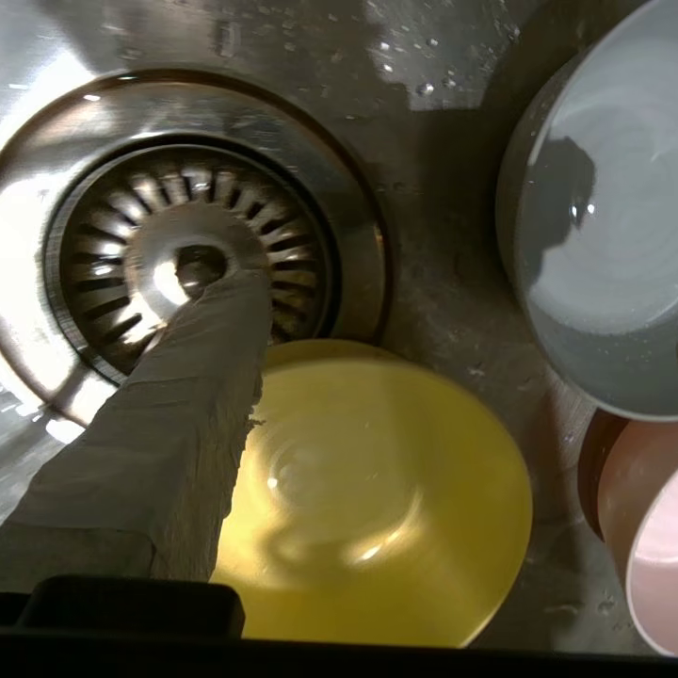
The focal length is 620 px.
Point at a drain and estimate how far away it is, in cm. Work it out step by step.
Pixel: (181, 215)
Opposite edges: (47, 282), (318, 222)
Apparent size = sqrt((318 - 47)^2 + (282 - 222)^2) = 278 px
Physical size ≈ 7.5 cm
Depth = focal length * physical size / apparent size = 620 * 7.5 / 278 = 16.7 cm
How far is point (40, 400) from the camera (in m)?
0.17
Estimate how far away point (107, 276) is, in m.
0.17
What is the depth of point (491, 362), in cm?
21.0
